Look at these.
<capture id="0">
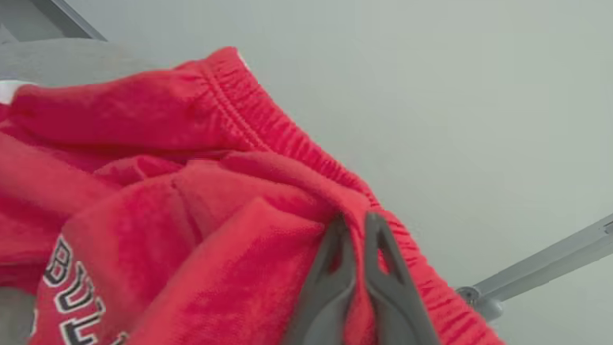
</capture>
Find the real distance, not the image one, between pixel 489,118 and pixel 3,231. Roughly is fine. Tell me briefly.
The distance of pixel 489,118 from pixel 3,231 is about 52 cm.
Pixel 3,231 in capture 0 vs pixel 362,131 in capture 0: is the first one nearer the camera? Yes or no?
Yes
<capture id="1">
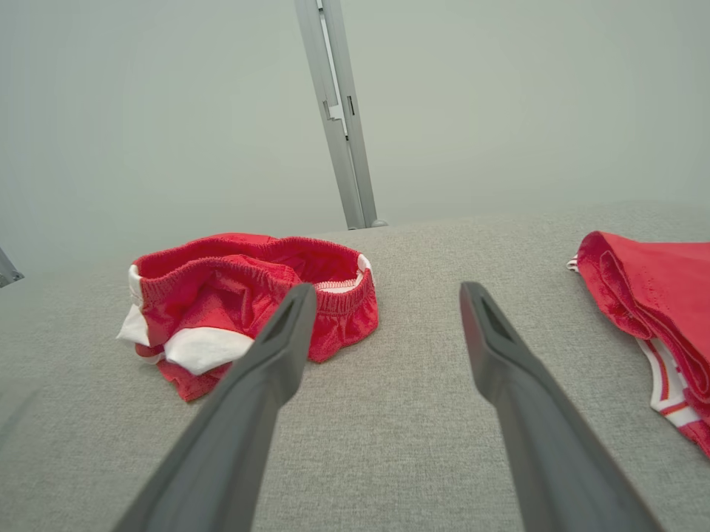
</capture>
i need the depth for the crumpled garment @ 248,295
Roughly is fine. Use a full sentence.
In this image, the depth of the crumpled garment @ 248,295 is roughly 26 cm.
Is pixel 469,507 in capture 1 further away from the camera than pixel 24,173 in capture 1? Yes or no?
No
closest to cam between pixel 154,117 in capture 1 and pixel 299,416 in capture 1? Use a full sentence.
Of pixel 299,416 in capture 1 and pixel 154,117 in capture 1, the one nearer the lens is pixel 299,416 in capture 1.
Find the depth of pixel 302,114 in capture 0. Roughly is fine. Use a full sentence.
From where the picture was taken, pixel 302,114 in capture 0 is about 64 cm away.
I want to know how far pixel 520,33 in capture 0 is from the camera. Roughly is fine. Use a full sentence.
Along the camera's viewing axis, pixel 520,33 in capture 0 is 46 cm out.
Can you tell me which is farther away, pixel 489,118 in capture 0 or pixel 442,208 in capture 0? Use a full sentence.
Of pixel 489,118 in capture 0 and pixel 442,208 in capture 0, the camera is farther from pixel 442,208 in capture 0.
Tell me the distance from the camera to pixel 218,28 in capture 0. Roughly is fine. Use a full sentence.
The camera sees pixel 218,28 in capture 0 at a depth of 64 cm.
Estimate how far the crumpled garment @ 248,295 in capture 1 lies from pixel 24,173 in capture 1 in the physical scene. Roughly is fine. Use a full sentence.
Measured in 3D, the distance from pixel 24,173 in capture 1 to the crumpled garment @ 248,295 in capture 1 is 98 cm.
